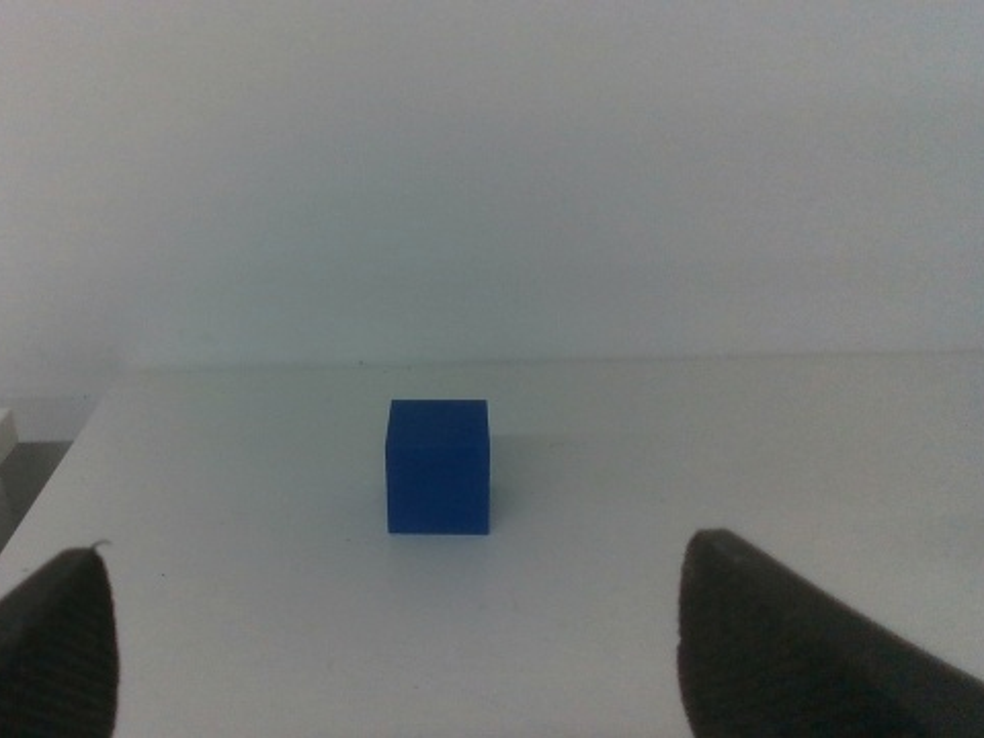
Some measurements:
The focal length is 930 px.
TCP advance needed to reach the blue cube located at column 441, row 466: 11.4 in
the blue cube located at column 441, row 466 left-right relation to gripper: Right
